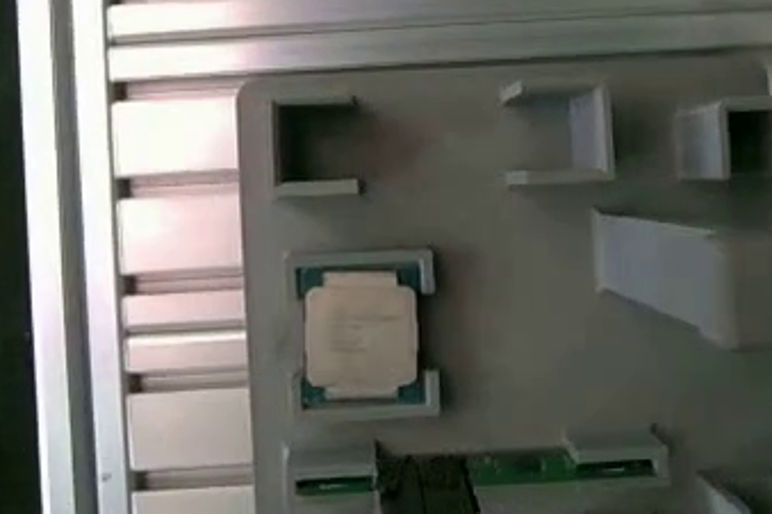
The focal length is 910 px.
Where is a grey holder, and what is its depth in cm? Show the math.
Position in the image: (748, 289)
Edges: (702, 334), (713, 230)
Span in pixels = √((713 − 702)² + (334 − 230)²) = 105 px
Actual span ≈ 2.8 cm
Depth = focal length × actual span ÷ span in pixels = 910 × 2.8 ÷ 105 = 24.3 cm
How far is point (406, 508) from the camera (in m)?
0.140
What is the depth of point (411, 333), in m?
0.349
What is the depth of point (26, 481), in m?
1.182
